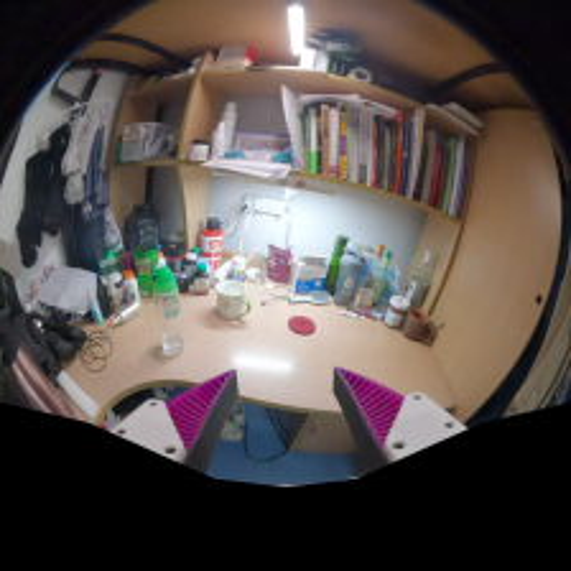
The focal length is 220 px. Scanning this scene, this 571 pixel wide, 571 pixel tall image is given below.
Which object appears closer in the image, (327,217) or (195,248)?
(195,248)

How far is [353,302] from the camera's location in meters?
0.86

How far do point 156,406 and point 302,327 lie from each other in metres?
0.63

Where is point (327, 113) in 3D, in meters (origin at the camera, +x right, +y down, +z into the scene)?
(0.120, -0.494, 0.493)

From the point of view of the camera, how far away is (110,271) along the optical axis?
2.053 feet

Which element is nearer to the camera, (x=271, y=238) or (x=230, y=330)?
(x=230, y=330)

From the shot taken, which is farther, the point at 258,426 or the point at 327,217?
the point at 258,426

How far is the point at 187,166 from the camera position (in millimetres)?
641

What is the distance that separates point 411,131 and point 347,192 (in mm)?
486

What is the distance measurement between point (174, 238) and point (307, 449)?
1.25 metres

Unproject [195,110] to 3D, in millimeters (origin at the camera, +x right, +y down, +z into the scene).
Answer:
(-306, -584, 524)

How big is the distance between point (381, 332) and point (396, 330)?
86mm

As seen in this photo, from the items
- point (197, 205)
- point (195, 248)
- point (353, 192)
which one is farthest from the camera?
point (353, 192)

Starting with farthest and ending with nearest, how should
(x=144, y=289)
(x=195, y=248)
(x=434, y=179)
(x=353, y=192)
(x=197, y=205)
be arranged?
1. (x=353, y=192)
2. (x=195, y=248)
3. (x=197, y=205)
4. (x=144, y=289)
5. (x=434, y=179)

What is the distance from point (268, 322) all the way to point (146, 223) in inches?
24.72

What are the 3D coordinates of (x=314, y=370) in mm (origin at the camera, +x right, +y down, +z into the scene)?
(76, 227, 552)

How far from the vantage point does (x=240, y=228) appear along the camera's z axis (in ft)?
3.50

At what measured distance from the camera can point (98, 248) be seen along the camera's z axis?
0.59m

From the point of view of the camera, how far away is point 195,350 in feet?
1.76

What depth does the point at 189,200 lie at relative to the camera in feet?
2.42

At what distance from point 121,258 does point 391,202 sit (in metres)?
1.16

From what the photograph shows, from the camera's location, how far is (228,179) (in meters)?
0.97

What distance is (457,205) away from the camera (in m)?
0.54
